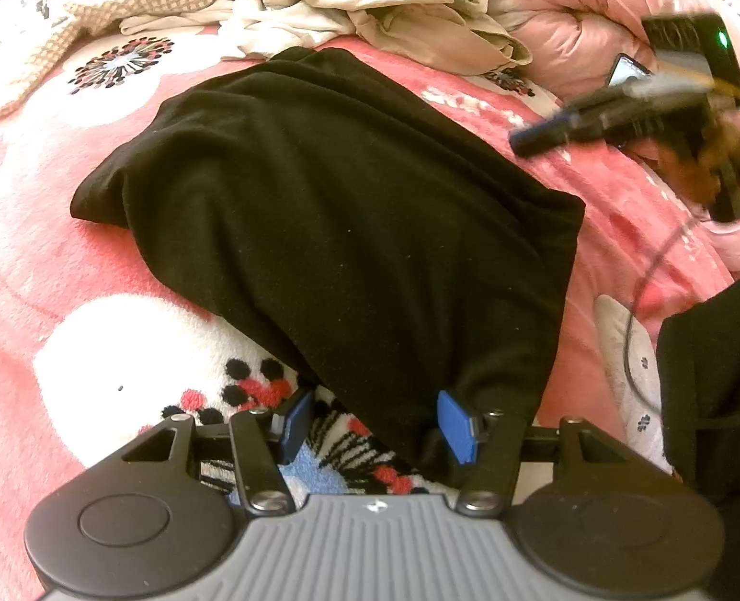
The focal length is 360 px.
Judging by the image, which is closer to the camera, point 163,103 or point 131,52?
point 163,103

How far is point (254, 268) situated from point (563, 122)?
0.20m

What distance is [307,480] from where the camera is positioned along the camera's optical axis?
0.453 feet

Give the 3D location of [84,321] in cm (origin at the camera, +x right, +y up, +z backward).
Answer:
(-14.3, -0.9, -13.5)

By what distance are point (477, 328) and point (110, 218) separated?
0.21 m

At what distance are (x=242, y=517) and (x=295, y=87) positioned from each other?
229 mm

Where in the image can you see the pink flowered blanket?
[32,253]

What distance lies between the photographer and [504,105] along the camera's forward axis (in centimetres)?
34.0

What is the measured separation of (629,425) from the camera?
22.7cm

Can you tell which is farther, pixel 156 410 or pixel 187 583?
pixel 156 410

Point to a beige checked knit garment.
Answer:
(61,48)

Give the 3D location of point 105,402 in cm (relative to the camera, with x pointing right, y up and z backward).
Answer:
(-11.9, -4.5, -12.3)

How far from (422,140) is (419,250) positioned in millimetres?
77

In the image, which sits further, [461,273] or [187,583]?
[461,273]

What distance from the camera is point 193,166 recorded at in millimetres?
162

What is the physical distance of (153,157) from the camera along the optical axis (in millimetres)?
155

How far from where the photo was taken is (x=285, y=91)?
197 mm

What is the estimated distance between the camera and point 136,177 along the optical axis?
15.1 centimetres

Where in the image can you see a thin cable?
(626, 349)

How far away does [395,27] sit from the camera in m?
0.34

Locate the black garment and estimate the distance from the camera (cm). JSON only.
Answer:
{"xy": [335, 215], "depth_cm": 16.9}
